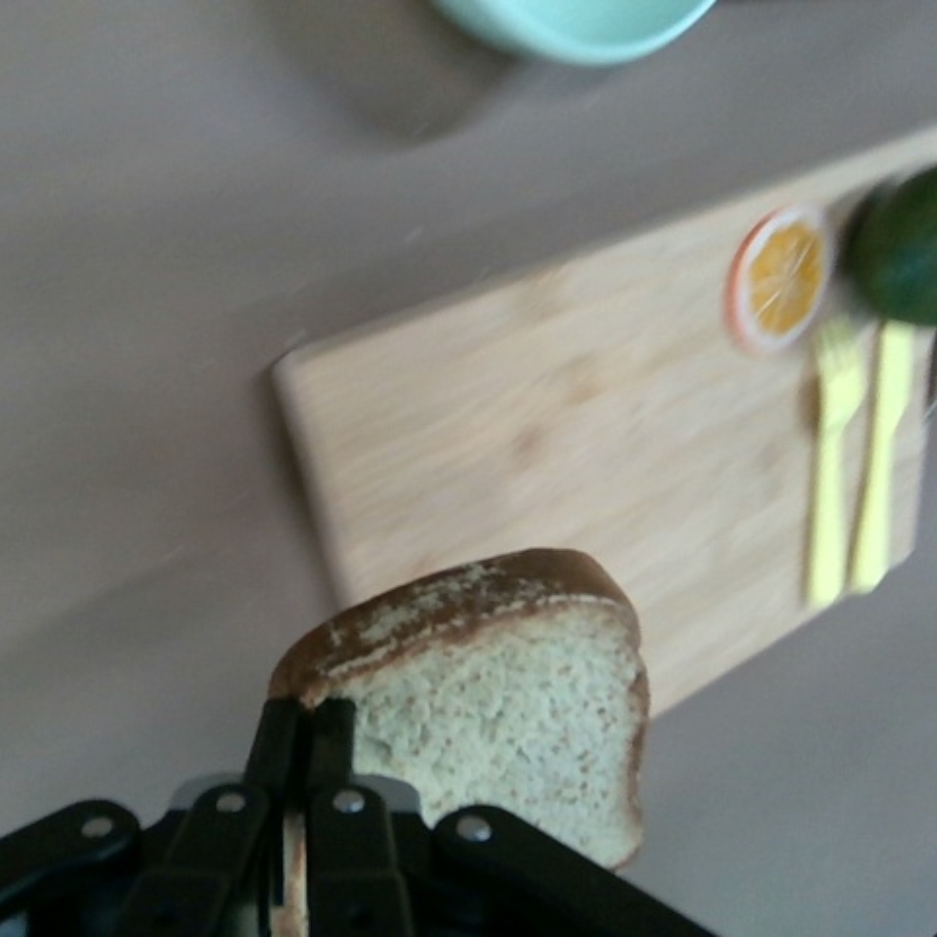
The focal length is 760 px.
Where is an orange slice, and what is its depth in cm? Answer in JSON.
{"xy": [779, 272], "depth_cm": 30.8}
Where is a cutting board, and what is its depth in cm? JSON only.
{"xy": [576, 401], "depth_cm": 29.1}
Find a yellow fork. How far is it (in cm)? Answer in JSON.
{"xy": [840, 366], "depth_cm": 33.8}
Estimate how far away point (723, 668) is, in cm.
39.4
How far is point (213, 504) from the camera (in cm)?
25.8
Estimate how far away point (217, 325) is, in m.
0.240
